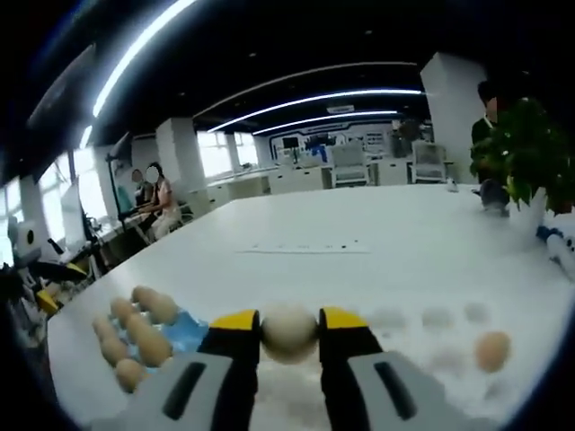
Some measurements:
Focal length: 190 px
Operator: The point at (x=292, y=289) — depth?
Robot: 27.0 centimetres
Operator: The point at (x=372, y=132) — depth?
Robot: 539.1 centimetres
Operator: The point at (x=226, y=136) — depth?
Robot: 569.0 centimetres
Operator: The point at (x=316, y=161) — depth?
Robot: 255.1 centimetres
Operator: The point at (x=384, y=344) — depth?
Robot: 14.7 centimetres
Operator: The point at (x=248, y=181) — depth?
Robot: 340.7 centimetres
